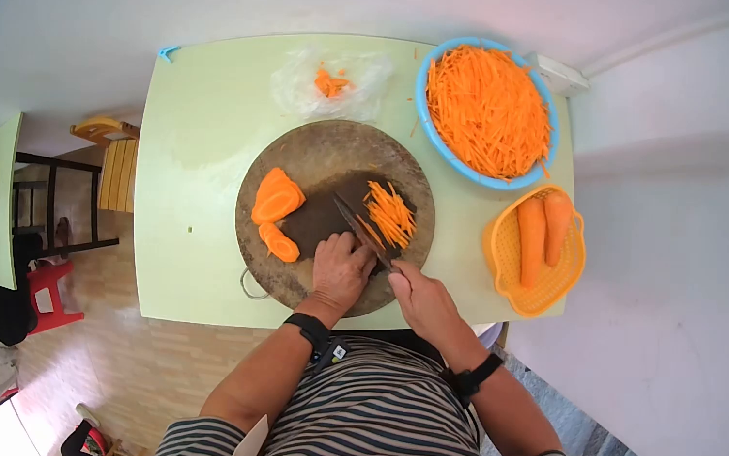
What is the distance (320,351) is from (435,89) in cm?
43.9

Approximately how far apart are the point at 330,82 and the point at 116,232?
1326mm

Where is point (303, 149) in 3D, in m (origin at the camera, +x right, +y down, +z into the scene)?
(-0.100, -0.130, 0.477)

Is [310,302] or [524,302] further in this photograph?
[524,302]

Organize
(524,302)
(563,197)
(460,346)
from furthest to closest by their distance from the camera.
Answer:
(524,302) → (563,197) → (460,346)

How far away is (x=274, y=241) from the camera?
18.13 inches

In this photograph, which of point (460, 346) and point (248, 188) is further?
point (248, 188)

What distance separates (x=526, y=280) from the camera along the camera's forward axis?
540 mm

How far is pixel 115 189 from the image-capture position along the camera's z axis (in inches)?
33.84

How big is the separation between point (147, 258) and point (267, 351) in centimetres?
36.1

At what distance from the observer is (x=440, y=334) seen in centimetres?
37.1

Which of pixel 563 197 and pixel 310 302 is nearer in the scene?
pixel 310 302

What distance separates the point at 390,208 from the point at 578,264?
1.337ft

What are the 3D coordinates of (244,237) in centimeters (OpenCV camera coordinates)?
(-20.0, 1.5, 47.2)

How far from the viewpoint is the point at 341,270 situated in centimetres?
43.4

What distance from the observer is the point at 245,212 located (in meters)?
0.47

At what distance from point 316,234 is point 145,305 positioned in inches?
15.74

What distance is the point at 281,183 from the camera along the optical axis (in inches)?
17.41

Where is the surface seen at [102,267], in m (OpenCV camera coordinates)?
(-1.278, 0.167, 1.029)

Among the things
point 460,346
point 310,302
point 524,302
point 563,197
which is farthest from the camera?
point 524,302

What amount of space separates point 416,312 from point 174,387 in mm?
1358

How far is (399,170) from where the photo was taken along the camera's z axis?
49.9 centimetres

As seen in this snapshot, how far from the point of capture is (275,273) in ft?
1.56
